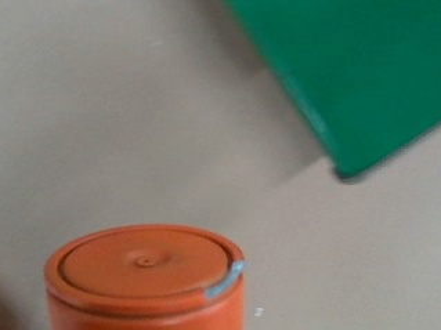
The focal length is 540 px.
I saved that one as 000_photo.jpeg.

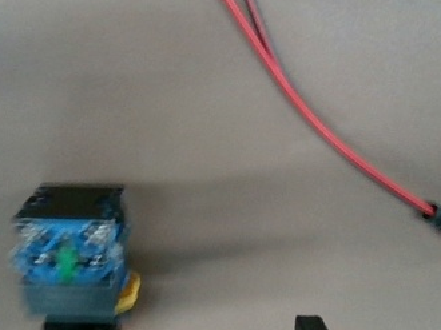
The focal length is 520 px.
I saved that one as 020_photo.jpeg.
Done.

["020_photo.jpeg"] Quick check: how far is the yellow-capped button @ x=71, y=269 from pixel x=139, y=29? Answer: 8 centimetres or so.
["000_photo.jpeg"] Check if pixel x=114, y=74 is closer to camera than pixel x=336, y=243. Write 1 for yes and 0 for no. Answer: 1
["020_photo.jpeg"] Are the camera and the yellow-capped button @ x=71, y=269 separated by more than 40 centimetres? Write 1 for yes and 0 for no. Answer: 0
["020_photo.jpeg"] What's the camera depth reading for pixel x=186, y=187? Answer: About 19 centimetres from the camera.
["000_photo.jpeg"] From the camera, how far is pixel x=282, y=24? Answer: Somewhere near 23 centimetres.
